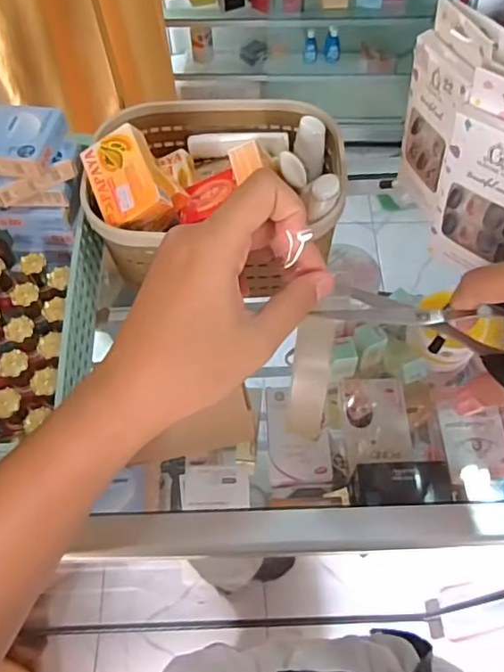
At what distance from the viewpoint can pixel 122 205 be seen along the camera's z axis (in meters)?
0.429

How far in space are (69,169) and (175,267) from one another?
0.253 metres

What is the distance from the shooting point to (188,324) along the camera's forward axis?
9.80 inches

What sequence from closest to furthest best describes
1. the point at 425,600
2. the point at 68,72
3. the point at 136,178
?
1. the point at 136,178
2. the point at 68,72
3. the point at 425,600

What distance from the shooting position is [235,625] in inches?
51.01

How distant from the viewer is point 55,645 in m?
1.302

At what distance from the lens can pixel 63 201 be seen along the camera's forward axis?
1.521 feet

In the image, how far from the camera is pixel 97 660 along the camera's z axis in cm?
129.2

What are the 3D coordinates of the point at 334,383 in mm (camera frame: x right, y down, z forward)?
(100, 57, 672)

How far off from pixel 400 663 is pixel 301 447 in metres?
0.234

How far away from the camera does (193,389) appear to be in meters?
0.257

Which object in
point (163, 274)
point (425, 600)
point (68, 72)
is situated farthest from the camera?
point (425, 600)

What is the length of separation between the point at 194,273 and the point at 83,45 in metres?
1.066

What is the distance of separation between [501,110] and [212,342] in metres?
0.223

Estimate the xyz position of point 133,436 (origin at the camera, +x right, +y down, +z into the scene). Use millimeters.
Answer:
(-55, 46, 257)

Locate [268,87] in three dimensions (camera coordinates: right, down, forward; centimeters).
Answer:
(5.4, -84.1, 184.4)

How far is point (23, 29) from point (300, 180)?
0.789 m

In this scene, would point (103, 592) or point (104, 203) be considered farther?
point (103, 592)

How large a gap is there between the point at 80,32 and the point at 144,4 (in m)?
0.277

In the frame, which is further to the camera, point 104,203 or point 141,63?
point 141,63

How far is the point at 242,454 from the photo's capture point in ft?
2.857

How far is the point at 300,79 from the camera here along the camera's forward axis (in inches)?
72.35

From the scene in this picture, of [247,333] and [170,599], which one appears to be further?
[170,599]
